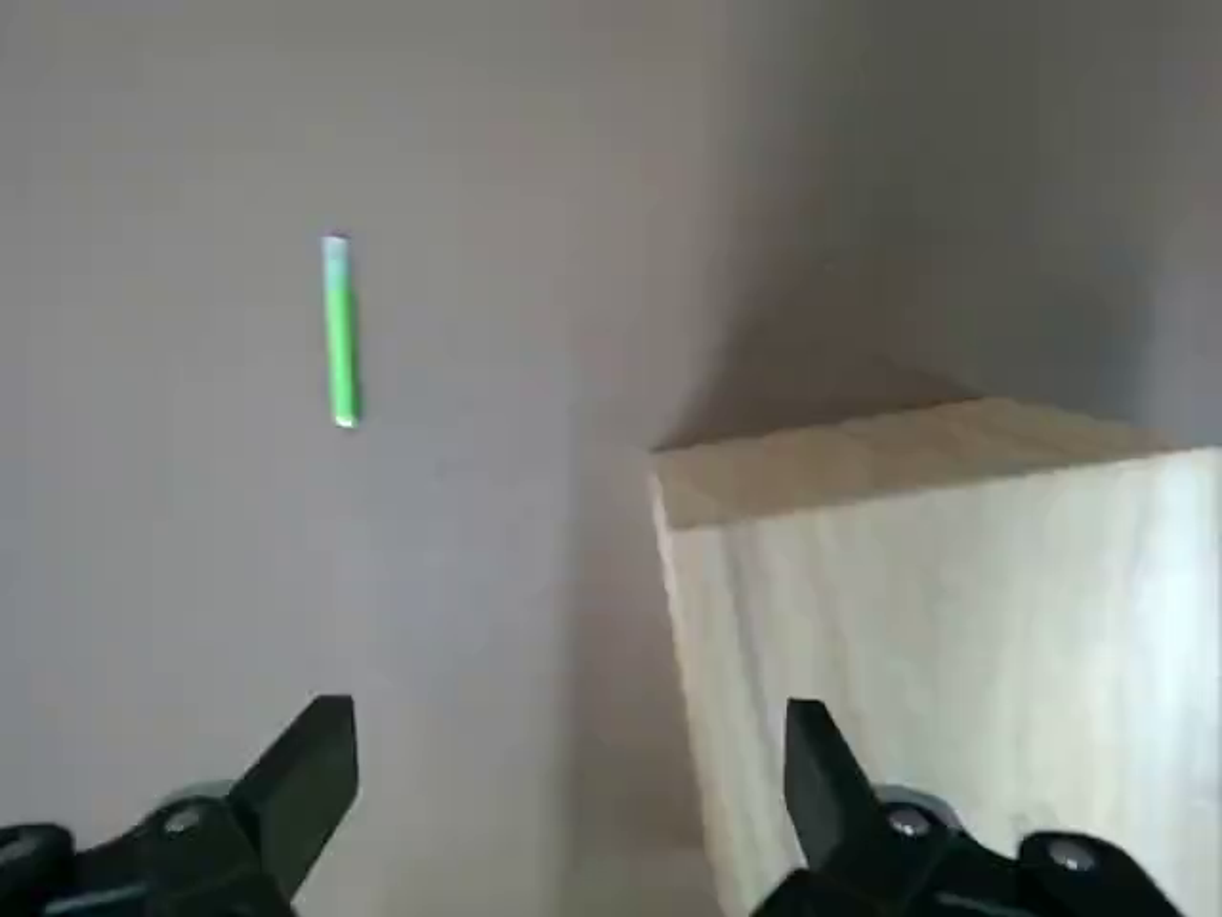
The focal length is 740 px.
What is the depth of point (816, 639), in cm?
35.9
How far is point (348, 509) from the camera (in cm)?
55.5
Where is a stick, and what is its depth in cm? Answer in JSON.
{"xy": [342, 356], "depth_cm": 53.3}
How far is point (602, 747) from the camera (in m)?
0.592
